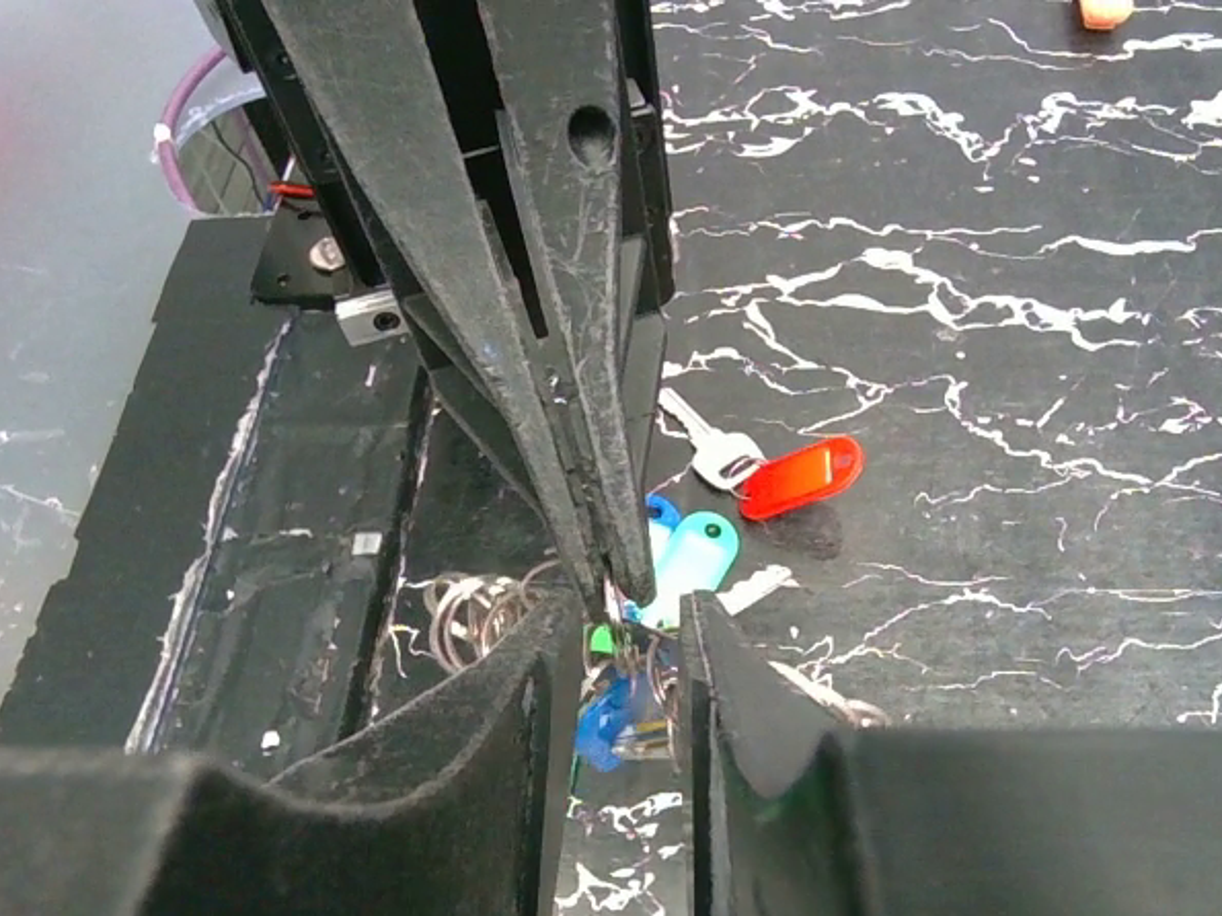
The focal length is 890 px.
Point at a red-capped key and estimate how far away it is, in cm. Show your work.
Location: (806, 477)
Edge pixels: (740, 502), (863, 454)
Size in the image = √((863 - 740)² + (502 - 454)²) = 132 px
True size ≈ 4.7 cm
Distance from the camera = focal length · true size / size in the image = 890 · 4.7 / 132 = 31.7 cm
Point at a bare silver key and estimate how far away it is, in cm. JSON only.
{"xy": [726, 452], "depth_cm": 33.1}
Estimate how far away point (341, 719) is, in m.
0.291
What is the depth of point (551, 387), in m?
0.152
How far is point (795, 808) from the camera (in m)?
0.043
